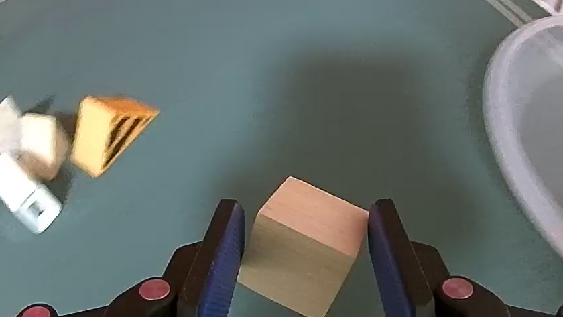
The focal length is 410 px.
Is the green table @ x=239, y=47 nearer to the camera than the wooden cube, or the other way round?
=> Pretty sure it's the wooden cube.
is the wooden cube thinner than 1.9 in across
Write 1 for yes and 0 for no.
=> 1
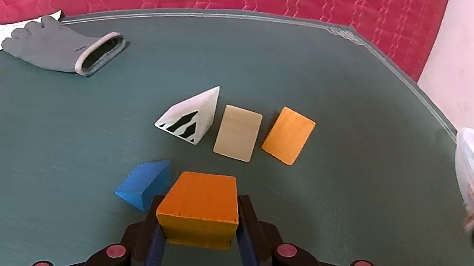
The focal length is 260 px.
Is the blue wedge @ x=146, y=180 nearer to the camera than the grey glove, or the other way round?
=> Pretty sure it's the blue wedge.
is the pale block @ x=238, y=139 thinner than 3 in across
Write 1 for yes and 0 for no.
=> 1
